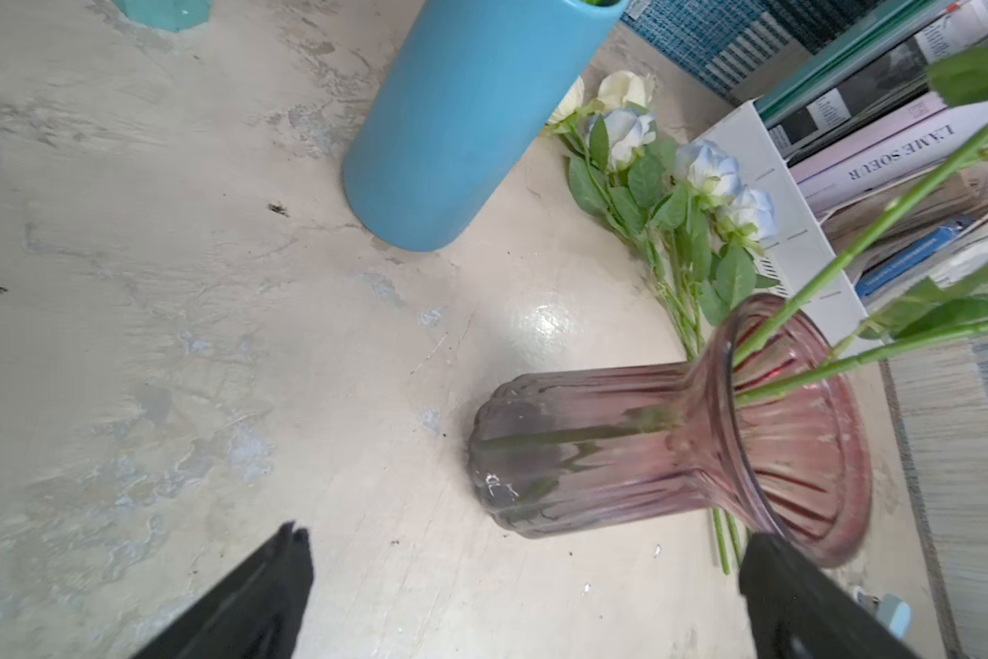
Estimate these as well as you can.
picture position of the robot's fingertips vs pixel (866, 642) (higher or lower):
higher
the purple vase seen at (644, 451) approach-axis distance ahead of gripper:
10 centimeters
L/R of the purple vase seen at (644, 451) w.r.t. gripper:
right
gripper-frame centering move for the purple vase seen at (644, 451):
5 centimeters to the right; 7 centimeters down
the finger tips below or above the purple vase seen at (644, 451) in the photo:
below
